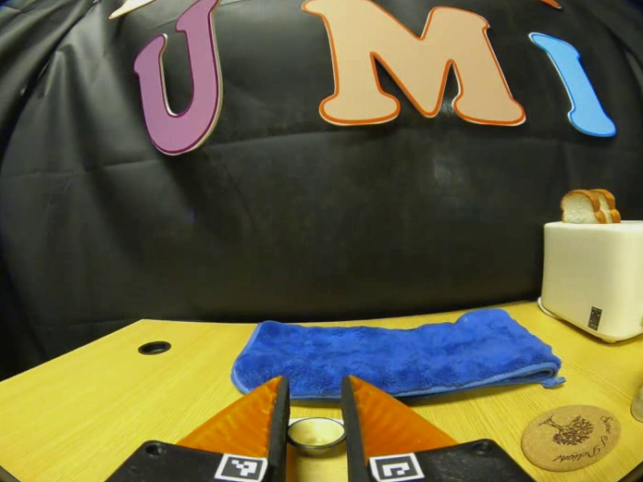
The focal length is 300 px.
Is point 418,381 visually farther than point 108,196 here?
No

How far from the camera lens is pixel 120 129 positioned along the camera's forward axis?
457 millimetres

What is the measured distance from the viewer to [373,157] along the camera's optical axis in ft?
1.36

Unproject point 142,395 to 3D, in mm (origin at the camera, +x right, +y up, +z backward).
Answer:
(-195, -190, -238)

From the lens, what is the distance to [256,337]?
0.34 m

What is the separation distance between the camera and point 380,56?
1.205ft

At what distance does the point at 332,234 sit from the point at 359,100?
233 mm

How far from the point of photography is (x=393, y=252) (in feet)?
1.44

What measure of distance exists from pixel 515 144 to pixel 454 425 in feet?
1.49

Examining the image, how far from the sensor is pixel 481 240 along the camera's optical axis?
0.42 m

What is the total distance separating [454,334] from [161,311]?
20.01 inches

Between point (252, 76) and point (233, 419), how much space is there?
1.645 ft

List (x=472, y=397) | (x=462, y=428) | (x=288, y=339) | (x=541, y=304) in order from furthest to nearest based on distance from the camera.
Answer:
1. (x=541, y=304)
2. (x=288, y=339)
3. (x=472, y=397)
4. (x=462, y=428)

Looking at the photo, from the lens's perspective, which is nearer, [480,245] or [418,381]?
[418,381]

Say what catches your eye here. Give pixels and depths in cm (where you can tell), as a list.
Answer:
- wooden worktop (94, 393): 21.9 cm
- white toaster (603, 278)
- round cork coaster (570, 437)
- folded blue towel (395, 358): 26.0 cm
- teacup lid (316, 478)

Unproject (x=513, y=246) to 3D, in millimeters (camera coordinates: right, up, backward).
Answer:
(318, -7, -415)

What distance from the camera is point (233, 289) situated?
1.569ft

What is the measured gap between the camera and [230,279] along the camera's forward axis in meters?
0.48
